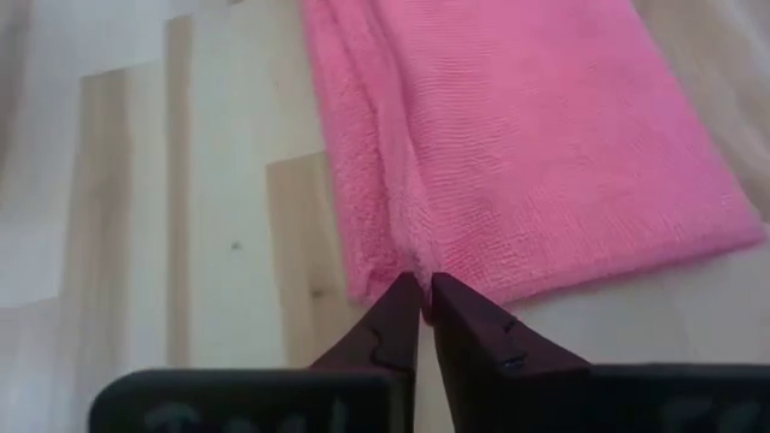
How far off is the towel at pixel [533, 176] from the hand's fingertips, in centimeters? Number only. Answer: 6.9
